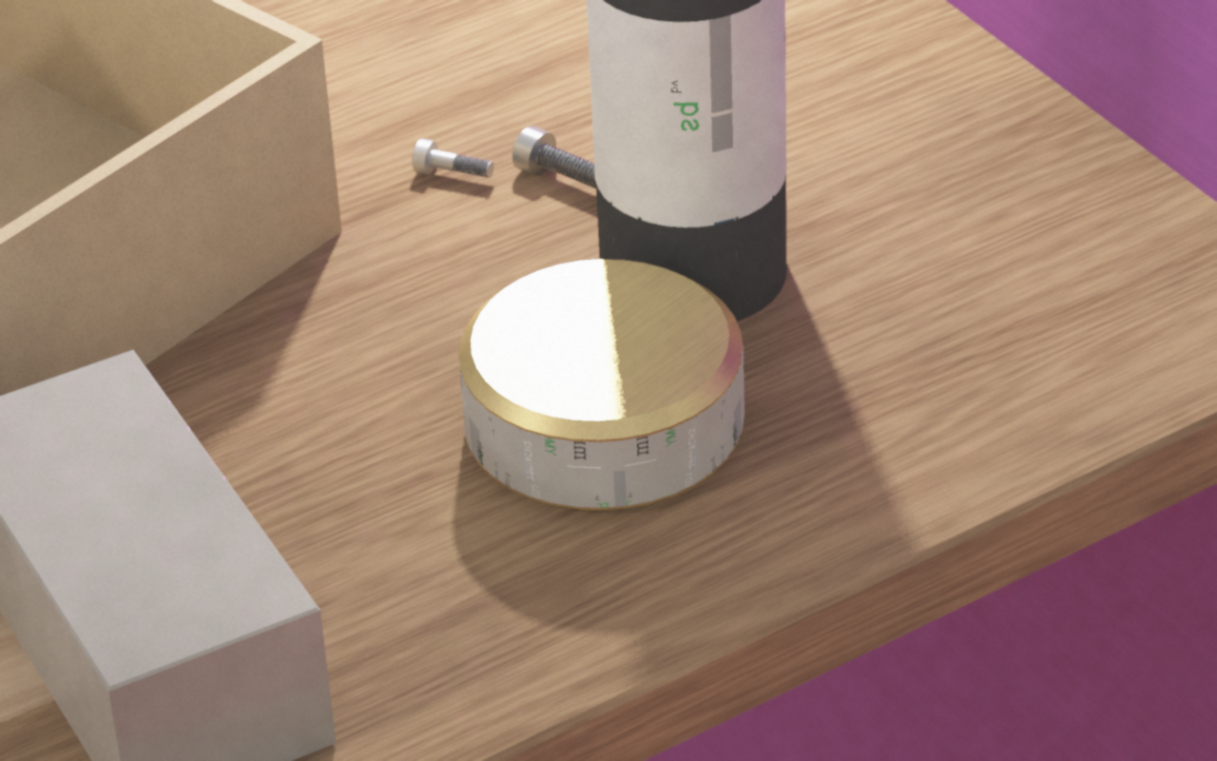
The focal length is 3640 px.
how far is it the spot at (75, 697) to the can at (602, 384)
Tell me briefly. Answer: Around 0.18 metres, point to point.
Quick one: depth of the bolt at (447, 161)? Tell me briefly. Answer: Maybe 1.20 metres.
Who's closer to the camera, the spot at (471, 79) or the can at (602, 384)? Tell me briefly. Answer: The can at (602, 384) is nearer the lens.
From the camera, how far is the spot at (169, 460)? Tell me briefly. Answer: It's roughly 1.02 metres from the lens.
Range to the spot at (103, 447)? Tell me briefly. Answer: 1.03 metres, roughly.
